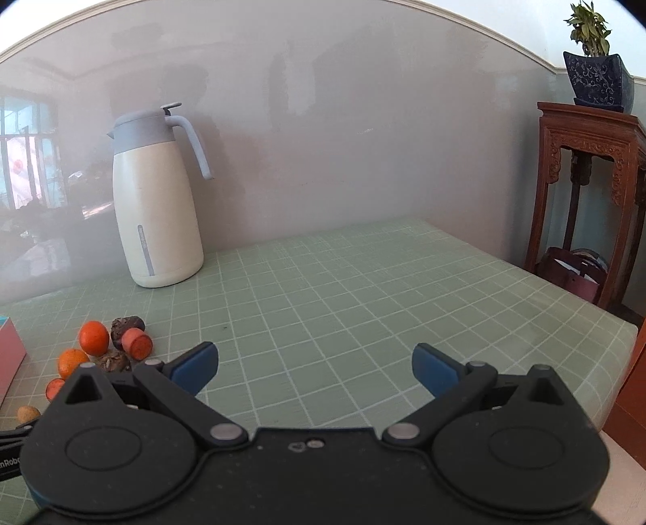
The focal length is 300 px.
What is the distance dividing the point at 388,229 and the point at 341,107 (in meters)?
0.262

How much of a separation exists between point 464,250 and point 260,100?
44.6 cm

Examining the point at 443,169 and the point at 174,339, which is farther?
the point at 443,169

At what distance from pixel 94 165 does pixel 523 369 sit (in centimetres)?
67.8

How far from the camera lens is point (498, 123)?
0.663m

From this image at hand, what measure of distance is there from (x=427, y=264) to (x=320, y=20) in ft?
1.669

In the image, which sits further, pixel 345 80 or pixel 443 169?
pixel 443 169

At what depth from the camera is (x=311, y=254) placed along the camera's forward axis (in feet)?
1.598

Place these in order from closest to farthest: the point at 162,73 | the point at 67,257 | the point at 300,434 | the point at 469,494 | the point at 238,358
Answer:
1. the point at 469,494
2. the point at 300,434
3. the point at 238,358
4. the point at 162,73
5. the point at 67,257

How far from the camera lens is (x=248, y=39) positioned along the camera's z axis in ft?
1.354

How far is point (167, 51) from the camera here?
1.225 ft

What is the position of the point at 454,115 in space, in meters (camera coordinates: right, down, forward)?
(0.341, -0.391, 0.609)

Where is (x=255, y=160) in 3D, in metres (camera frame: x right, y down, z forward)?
(-0.110, -0.206, 0.509)

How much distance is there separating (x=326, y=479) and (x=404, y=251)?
18.23 inches

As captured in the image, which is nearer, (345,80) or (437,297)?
(437,297)

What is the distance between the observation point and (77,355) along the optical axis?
8.64 inches

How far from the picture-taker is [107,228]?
45.6cm

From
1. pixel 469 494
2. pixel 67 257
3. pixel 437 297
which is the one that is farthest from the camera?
pixel 67 257

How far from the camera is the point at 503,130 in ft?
2.227

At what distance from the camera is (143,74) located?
14.80 inches

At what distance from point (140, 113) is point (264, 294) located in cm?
31.1

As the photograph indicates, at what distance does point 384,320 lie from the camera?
0.311 metres

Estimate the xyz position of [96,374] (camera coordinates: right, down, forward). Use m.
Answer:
(-0.065, 0.030, 0.068)
